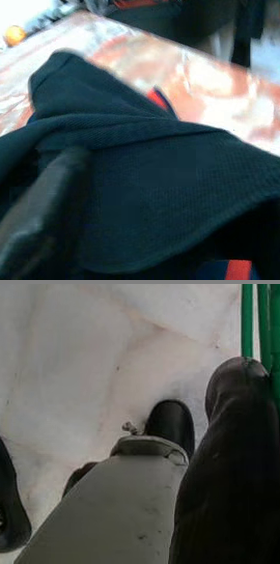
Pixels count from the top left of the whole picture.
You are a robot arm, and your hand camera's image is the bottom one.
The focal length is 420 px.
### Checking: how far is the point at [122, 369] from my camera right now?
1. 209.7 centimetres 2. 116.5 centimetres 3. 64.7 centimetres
3.

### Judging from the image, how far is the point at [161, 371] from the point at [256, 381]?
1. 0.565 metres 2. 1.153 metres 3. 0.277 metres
1.

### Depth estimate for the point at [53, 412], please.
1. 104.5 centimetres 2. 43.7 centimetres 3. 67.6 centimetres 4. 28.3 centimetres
3.

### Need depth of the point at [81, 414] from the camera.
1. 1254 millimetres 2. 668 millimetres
2.

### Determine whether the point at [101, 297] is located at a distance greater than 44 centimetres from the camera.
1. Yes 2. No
1.

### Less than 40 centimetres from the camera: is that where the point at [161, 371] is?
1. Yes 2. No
2.

